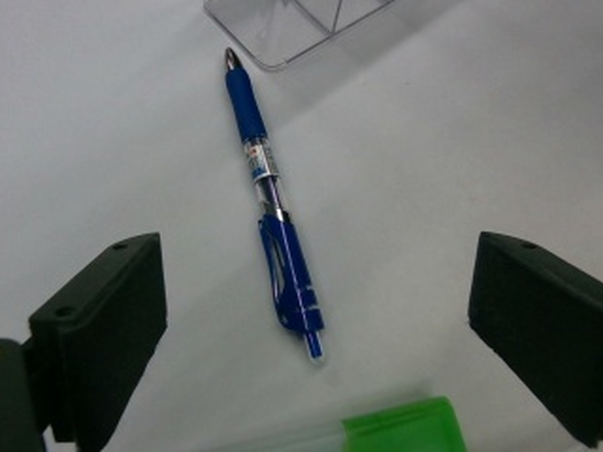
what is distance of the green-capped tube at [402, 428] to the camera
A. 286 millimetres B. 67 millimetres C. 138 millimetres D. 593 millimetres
C
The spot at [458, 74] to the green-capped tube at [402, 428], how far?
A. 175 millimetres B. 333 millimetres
A
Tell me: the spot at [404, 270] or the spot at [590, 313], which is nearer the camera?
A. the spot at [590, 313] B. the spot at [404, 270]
A
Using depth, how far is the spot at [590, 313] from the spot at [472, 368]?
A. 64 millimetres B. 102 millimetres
B
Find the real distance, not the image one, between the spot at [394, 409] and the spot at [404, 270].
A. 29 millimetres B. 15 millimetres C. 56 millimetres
C
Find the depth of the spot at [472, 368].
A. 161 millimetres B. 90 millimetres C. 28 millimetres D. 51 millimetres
A
